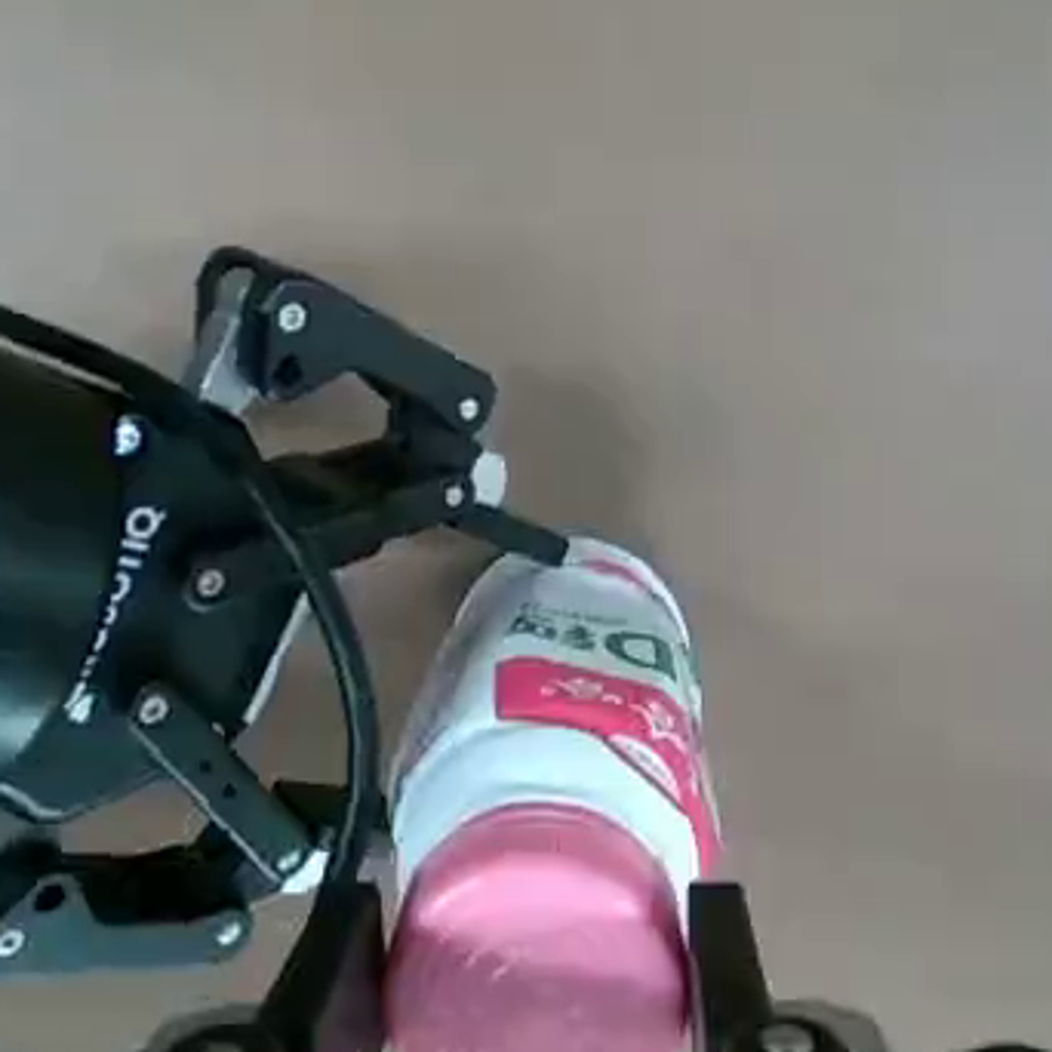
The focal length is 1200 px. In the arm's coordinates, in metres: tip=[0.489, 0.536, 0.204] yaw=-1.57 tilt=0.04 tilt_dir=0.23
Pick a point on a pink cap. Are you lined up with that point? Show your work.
Pink cap: pixel (533, 970)
Spot straight below the gripper: (541, 930)
Error right in the picture ≈ 0.000 m
Error up in the picture ≈ -0.002 m
Picture right, in the arm's axes = (cos(yaw), sin(yaw)) = (cos(-1.57), sin(-1.57)) = (0.001, -1.000)
Picture up, in the arm's axes = (-sin(yaw), cos(yaw)) = (1.000, 0.001)
Move = error right * picture right + error up * picture up = 0.000 * (0.001, -1.000) + (-0.002) * (1.000, 0.001) = (-0.002, 0.000) m
Goal = tip + move = (0.489, 0.536) + (-0.002, 0.000) = (0.487, 0.536) m
Length of the move = sqrt((-0.002)^2 + 0.000^2) = 0.002 m
Lined up (within 0.02 m)? 0.002 < 0.02, so yes
